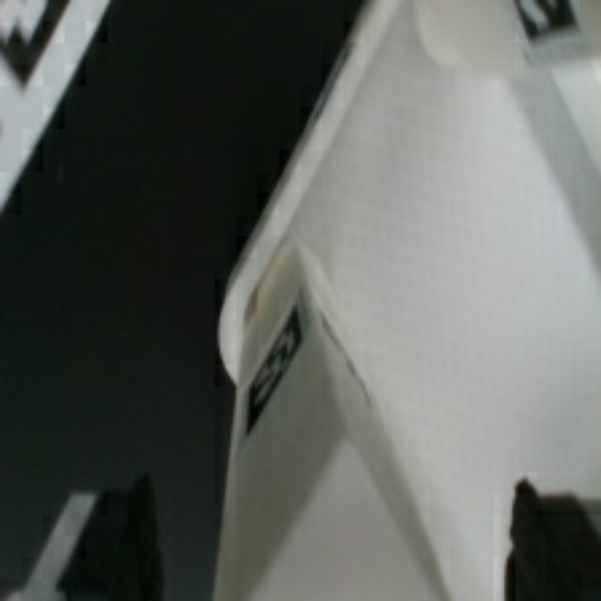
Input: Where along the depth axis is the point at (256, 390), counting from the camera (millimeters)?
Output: ~119 millimetres
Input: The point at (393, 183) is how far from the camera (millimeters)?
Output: ~191 millimetres
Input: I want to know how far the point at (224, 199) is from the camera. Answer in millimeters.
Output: ~187 millimetres
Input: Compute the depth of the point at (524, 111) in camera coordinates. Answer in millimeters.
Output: ~191 millimetres
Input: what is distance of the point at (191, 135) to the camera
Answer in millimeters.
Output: ~182 millimetres
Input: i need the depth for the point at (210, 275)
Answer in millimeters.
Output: ~191 millimetres
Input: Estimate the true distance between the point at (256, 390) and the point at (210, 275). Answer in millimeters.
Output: ~80 millimetres
